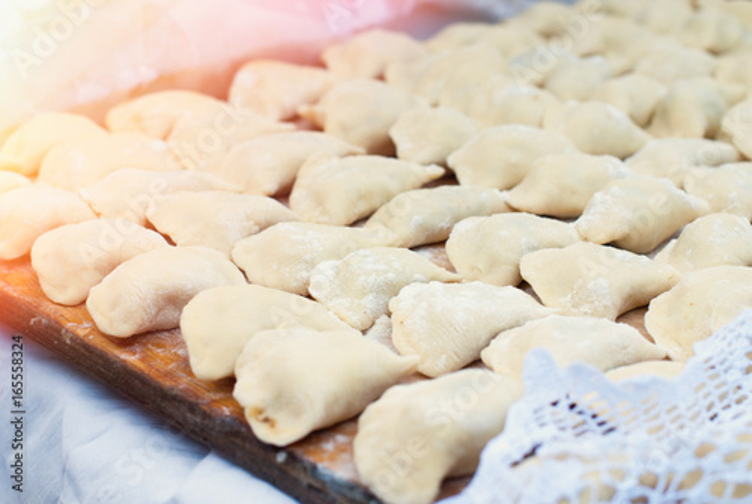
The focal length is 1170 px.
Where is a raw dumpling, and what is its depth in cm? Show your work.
Position in the image: (570, 345)
Edge pixels: (483, 351), (664, 349)
Size in the image = √((664 - 483)² + (351 - 349)²) = 181 px
True size ≈ 8.0 cm
Depth = focal length · true size / size in the image = 1170 · 8.0 / 181 = 51.7 cm
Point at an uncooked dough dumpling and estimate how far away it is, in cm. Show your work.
Position in the image: (310, 379)
Edge pixels: (233, 396), (414, 358)
Size in the image = √((414 - 233)² + (396 - 358)²) = 185 px
True size ≈ 7.8 cm
Depth = focal length · true size / size in the image = 1170 · 7.8 / 185 = 49.3 cm
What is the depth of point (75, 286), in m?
0.593
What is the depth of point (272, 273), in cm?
59.5
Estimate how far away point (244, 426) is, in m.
0.503
